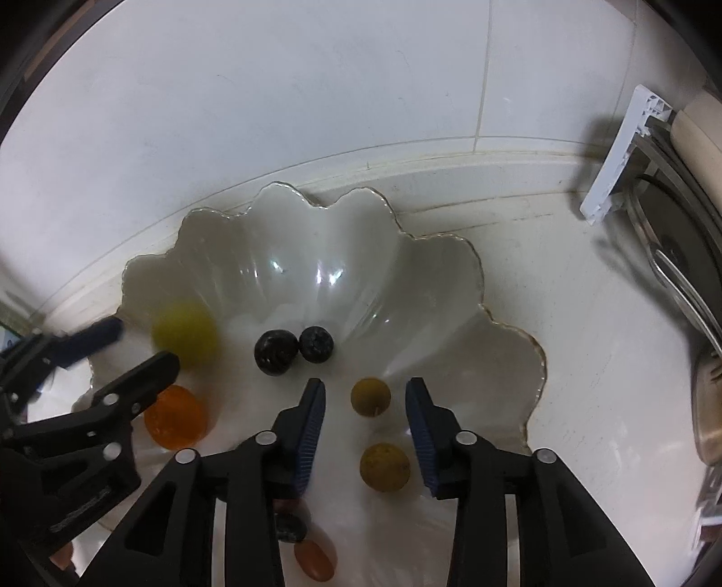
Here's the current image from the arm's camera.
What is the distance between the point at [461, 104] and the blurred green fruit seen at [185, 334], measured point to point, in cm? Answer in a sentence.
Between the point at [461, 104] and the blurred green fruit seen at [185, 334], the distance is 25.7 centimetres.
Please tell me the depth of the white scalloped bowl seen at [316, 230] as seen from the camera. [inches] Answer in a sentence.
The estimated depth of the white scalloped bowl seen at [316, 230] from the camera is 6.3 inches.
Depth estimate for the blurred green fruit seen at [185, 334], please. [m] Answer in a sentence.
From the viewpoint of this photo, the blurred green fruit seen at [185, 334] is 0.162 metres away.
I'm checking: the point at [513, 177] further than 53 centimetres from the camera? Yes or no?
no
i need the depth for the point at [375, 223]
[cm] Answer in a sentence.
The depth of the point at [375, 223] is 14.7 centimetres.
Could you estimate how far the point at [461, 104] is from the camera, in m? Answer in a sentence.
The point at [461, 104] lies at roughly 0.155 metres from the camera.
